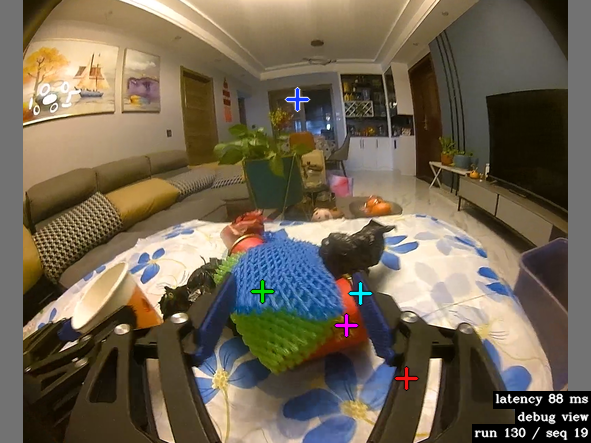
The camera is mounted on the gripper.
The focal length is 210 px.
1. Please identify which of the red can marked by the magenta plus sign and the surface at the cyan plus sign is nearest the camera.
the surface at the cyan plus sign
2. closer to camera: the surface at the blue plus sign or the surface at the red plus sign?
the surface at the red plus sign
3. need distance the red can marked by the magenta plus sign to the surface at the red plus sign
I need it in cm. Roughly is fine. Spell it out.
nine centimetres
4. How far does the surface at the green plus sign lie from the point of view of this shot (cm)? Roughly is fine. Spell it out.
thirteen centimetres
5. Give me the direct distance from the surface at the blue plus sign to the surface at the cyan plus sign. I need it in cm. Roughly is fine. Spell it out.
five hundred twenty-six centimetres
